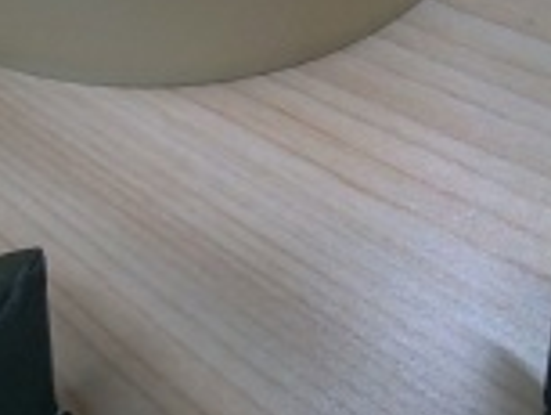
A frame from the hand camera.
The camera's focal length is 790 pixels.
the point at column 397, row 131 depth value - 0.131 metres
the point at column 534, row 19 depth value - 0.146 metres
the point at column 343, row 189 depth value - 0.124 metres
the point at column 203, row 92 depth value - 0.134 metres
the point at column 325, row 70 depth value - 0.138 metres
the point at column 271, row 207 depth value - 0.122 metres
